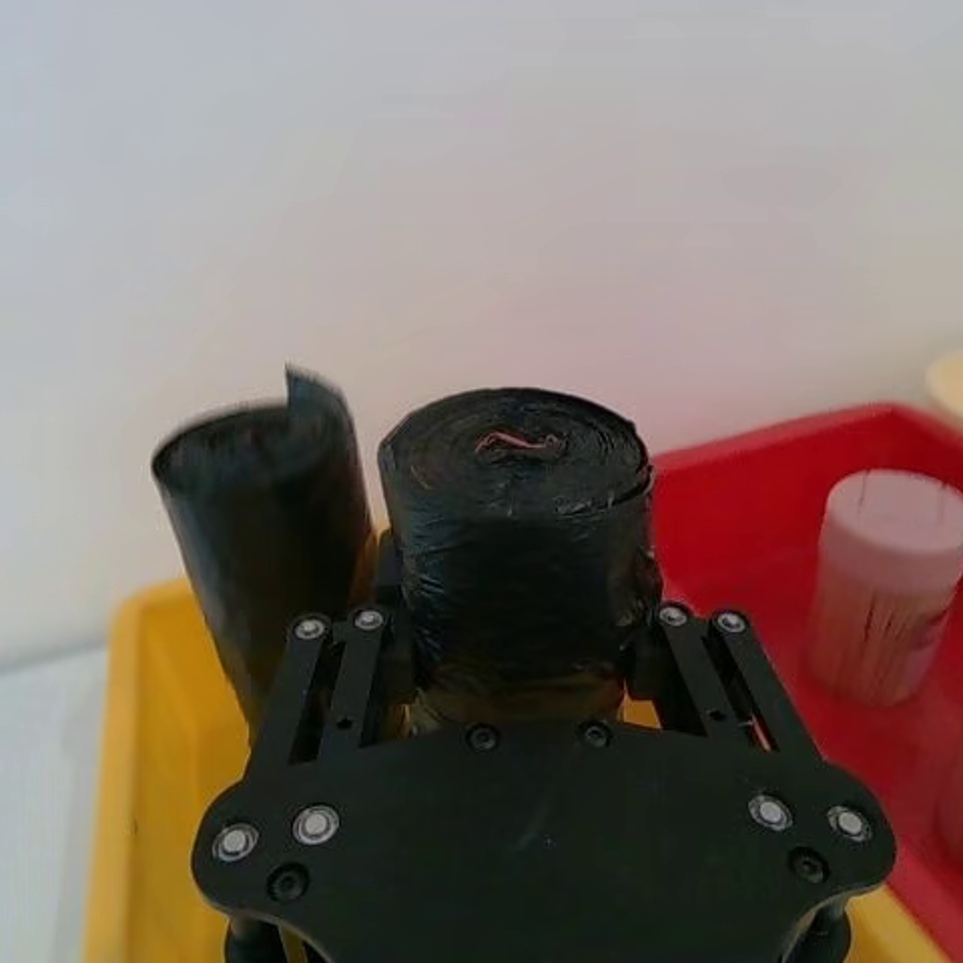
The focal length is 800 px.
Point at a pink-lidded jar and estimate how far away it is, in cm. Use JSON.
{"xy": [897, 532], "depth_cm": 27.5}
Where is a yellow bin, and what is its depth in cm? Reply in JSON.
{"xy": [175, 747], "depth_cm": 28.7}
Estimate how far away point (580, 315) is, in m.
0.387
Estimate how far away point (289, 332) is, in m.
0.345
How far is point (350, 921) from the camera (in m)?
0.088
